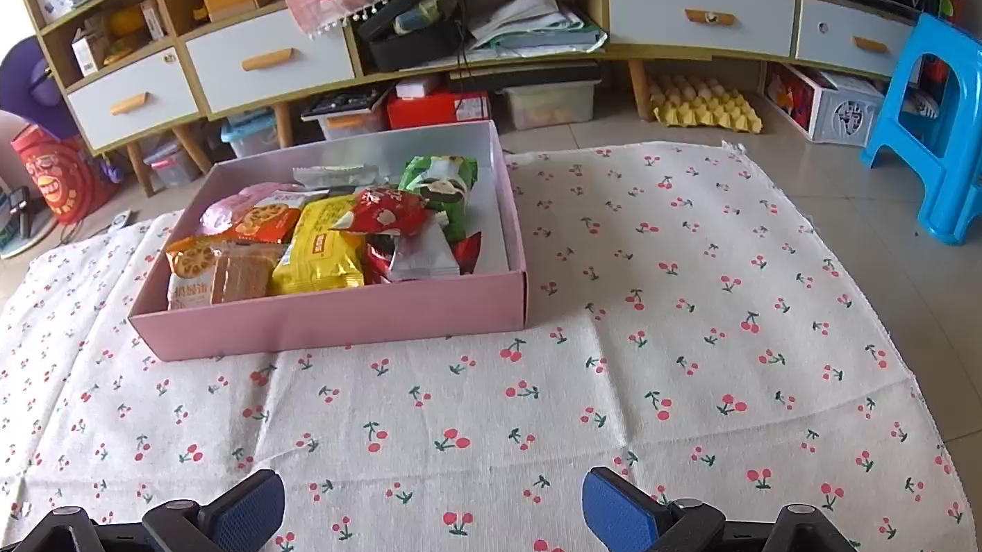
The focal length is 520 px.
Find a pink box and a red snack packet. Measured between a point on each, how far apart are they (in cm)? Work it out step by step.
Pink box: at (485, 302), depth ≈ 28.5 cm
Red snack packet: at (380, 211), depth ≈ 28.4 cm
Gap in the image plane ≈ 7.8 cm
Depth gap = 28.5 − 28.4 = 0.1 cm
Total distance = √(gap in the image plane² + depth gap²) = √(7.8² + 0.1²) = 7.8 cm
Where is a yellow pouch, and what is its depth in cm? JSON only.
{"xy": [322, 258], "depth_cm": 29.3}
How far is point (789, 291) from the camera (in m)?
0.277
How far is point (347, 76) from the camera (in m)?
0.998
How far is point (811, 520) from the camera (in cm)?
7.3
